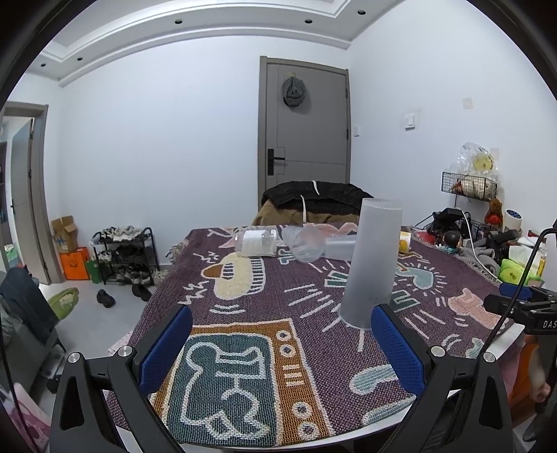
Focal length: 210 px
**Question:** Which lies at the greater depth: the spot at x=133, y=305 or the spot at x=350, y=380?
**Answer:** The spot at x=133, y=305.

**Question:** What is the depth value of the spot at x=252, y=202?
**Answer:** 6.2ft.

**Question:** Say which is more distant from the camera: the spot at x=371, y=220 or the spot at x=291, y=73.
**Answer:** The spot at x=291, y=73.

**Question:** In this picture, how far from the camera is the spot at x=255, y=206?
**Answer:** 6.2ft.

